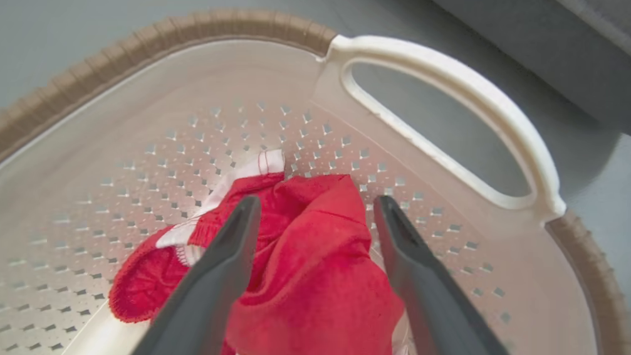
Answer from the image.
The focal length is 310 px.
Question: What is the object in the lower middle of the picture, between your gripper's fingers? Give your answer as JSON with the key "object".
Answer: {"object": "crumpled cloth"}

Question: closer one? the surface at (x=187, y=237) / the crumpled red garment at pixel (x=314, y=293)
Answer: crumpled red garment at pixel (x=314, y=293)

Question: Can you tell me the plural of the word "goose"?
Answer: Geese

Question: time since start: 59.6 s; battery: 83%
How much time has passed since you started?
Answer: 59.6 seconds

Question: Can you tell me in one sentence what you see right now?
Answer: I see a crumpled red cloth with white parts lying in a pale basket with small holes in its sides, with my two dark gripper fingers in front of it.

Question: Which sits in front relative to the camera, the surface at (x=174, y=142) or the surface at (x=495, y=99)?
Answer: surface at (x=495, y=99)

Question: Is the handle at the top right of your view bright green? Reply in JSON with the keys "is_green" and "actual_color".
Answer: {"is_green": false, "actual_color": "white"}

